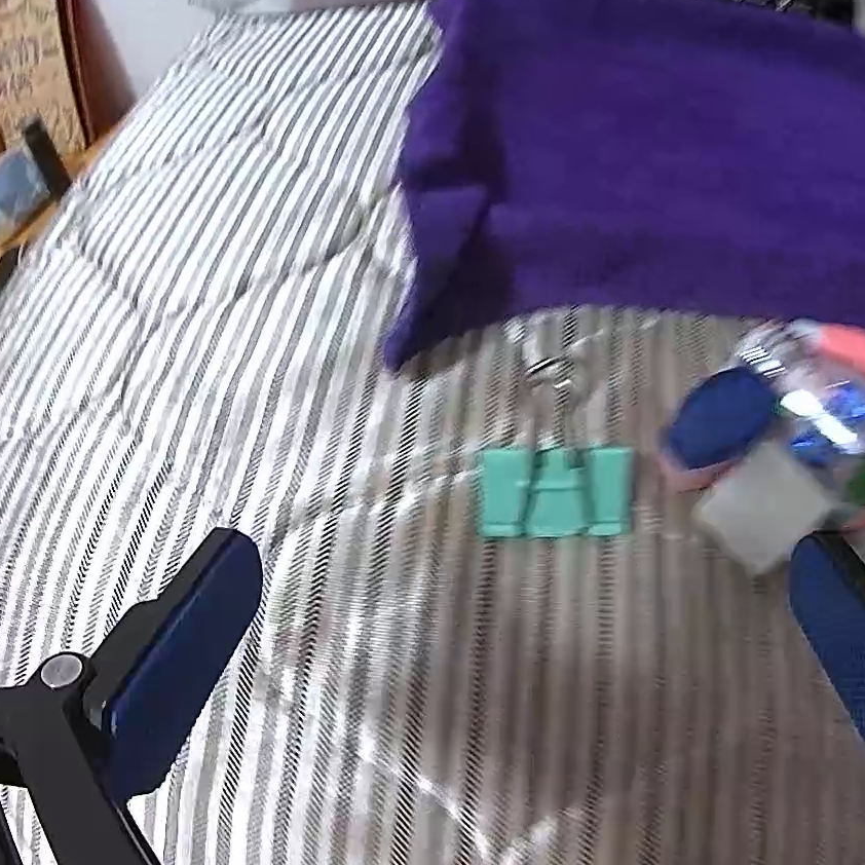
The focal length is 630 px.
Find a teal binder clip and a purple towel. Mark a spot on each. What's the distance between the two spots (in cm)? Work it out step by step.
Teal binder clip: at (534, 491), depth ≈ 17.2 cm
Purple towel: at (608, 139), depth ≈ 27.4 cm
Difference across the image ≈ 14.0 cm
Depth difference = 27.4 − 17.2 = 10.2 cm
Total distance = √(difference across the image² + depth difference²) = √(14.0² + 10.2²) = 17.3 cm
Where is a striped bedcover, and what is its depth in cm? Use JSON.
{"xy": [460, 751], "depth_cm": 13.8}
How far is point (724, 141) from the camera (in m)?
0.28
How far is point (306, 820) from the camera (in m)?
0.12
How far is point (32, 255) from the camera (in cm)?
22.8
